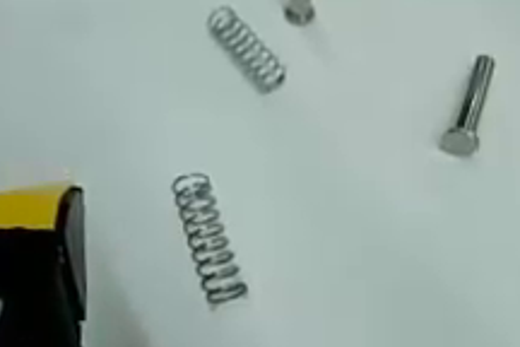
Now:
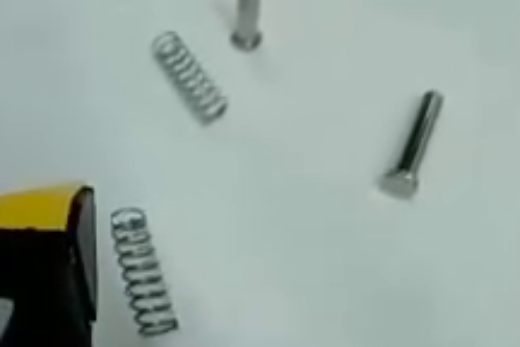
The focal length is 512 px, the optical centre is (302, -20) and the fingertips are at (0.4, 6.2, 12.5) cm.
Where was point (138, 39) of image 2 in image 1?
[193, 16]
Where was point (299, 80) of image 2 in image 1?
[353, 52]
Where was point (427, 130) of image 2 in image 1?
[482, 92]
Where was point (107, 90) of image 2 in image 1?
[163, 65]
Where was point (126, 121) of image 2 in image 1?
[184, 94]
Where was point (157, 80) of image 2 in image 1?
[214, 53]
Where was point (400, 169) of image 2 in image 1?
[460, 127]
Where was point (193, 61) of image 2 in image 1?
[250, 33]
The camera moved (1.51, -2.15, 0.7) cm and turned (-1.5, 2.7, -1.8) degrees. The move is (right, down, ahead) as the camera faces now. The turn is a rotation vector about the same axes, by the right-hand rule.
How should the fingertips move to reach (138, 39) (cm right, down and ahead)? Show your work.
Same point in image 1: (193, 16)
Lens distortion: small
Corrected for the turn = (193, 16) rotated by (1.5, -2.7, 1.8) degrees = (167, -1)
Shift in y = -1 - 39 = -40 px
Pixels from centre = -1 - (-20) = 19 px
Depth = (focal length · move down - pixels from centre · move ahead) / shift = (512 · (-2.15) - 19 · 0.7) / (-40) = (-1100.8 - 13.3) / (-40) = -1114.1 / (-40) = 27.9 cm
Right of the camera ≈ -9.3 cm
Down from the camera ≈ 3.4 cm
Offset = (right, down, depth) - fingertips = (-9.3, 3.4, 27.9) - (0.4, 6.2, 12.5) = (-9.7, -2.8, 15.4) cm
Is that point where the fingertips would close? no
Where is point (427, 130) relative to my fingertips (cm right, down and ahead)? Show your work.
Same point in image 1: (482, 92)
Lens distortion: significant, but it mostly cancels in the depth
Corrected for the turn = (482, 92) rotated by (1.5, -2.7, 1.8) degrees = (451, 82)
Shift in y = 82 - 130 = -48 px
Pixels from centre = 82 - (-20) = 102 px
Depth = (focal length · move down - pixels from centre · move ahead) / shift = (512 · (-2.15) - 102 · 0.7) / (-48) = (-1100.8 - 71.4) / (-48) = -1172.2 / (-48) = 24.4 cm
Right of the camera ≈ 6.3 cm
Down from the camera ≈ 7.6 cm
Offset = (right, down, depth) - fingertips = (6.3, 7.6, 24.4) - (0.4, 6.2, 12.5) = (5.9, 1.4, 11.9) cm
Is that point where the fingertips would close? no
